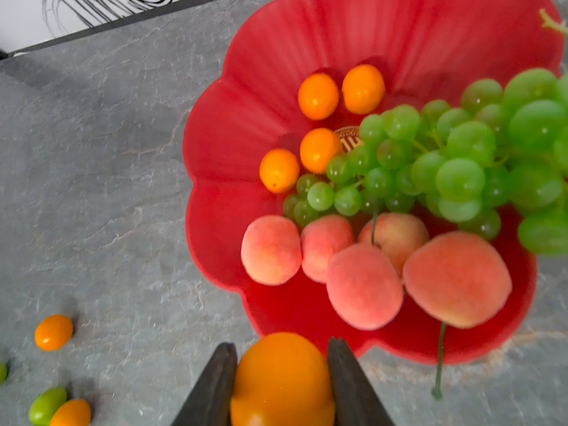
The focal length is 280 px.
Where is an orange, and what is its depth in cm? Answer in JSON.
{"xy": [281, 399], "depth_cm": 7.2}
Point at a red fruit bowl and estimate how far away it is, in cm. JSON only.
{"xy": [445, 31], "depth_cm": 18.1}
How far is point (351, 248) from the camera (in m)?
0.155
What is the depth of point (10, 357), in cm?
34.6
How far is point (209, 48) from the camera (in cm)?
31.1
